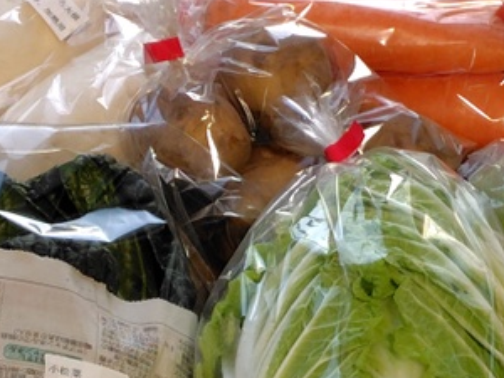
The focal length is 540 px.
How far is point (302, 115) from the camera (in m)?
0.230
